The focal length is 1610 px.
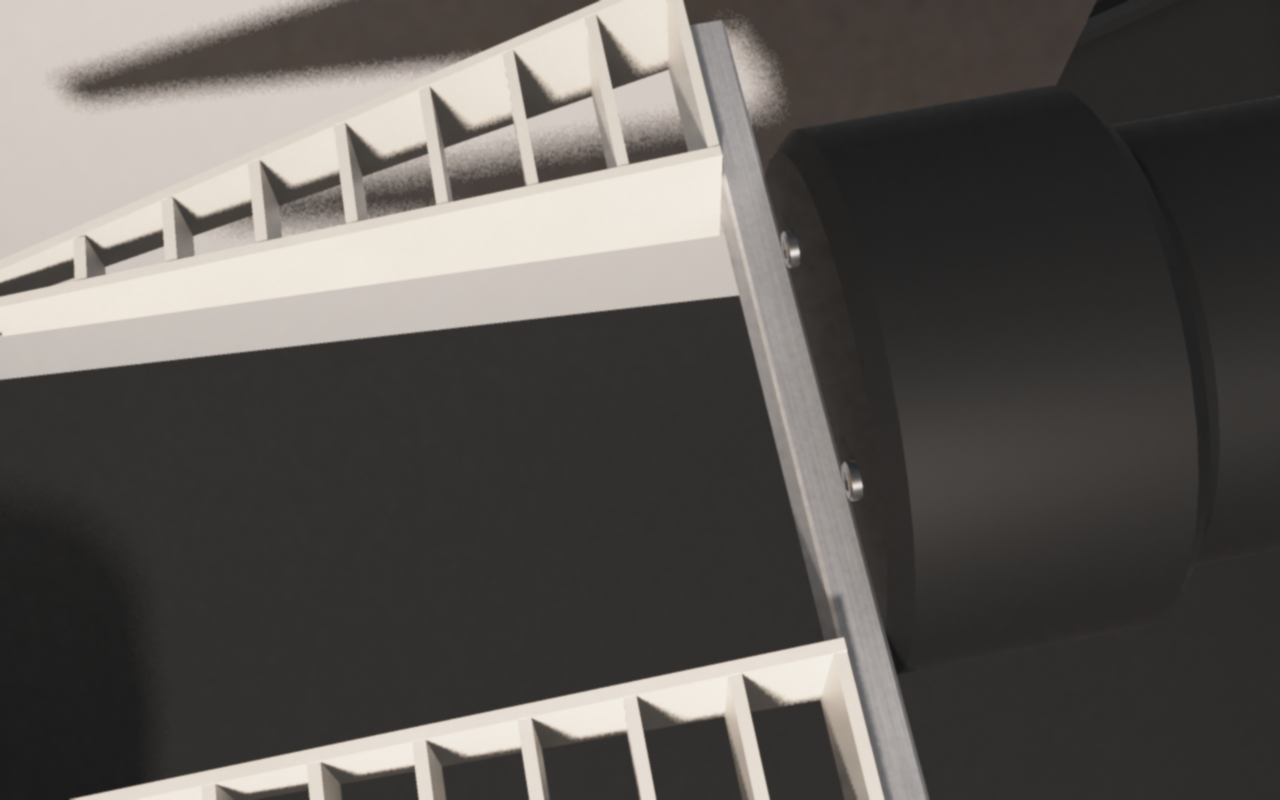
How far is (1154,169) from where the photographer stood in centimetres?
20.0

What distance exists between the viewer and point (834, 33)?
0.323 meters

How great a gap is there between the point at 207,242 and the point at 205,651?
0.350 feet

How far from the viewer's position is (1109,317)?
0.604ft

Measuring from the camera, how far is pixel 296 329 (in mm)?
427

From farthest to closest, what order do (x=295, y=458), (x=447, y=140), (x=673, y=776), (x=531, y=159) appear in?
(x=295, y=458) > (x=673, y=776) > (x=447, y=140) > (x=531, y=159)

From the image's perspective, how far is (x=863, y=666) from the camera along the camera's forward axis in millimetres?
197

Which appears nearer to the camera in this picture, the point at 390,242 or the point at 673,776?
the point at 390,242

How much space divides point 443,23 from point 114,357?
0.174m

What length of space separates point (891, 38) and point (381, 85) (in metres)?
0.103

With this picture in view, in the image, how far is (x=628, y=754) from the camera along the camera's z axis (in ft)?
1.314

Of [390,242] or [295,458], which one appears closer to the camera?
[390,242]

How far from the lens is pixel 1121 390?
0.603 ft

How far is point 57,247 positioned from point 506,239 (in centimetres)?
6.4

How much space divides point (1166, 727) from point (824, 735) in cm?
8.6

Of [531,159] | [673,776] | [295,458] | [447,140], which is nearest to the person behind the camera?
[531,159]

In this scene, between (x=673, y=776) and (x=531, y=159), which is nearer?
(x=531, y=159)

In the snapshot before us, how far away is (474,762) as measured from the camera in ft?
1.311

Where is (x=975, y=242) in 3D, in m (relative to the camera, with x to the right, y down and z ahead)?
(0.039, -0.018, 0.187)

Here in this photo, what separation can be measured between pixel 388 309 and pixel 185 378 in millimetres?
60

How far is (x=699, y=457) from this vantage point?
427 millimetres

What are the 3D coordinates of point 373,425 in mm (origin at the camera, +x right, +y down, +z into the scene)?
(-71, 7, 429)

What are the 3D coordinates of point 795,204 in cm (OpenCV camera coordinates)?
(2.0, -2.5, 20.8)
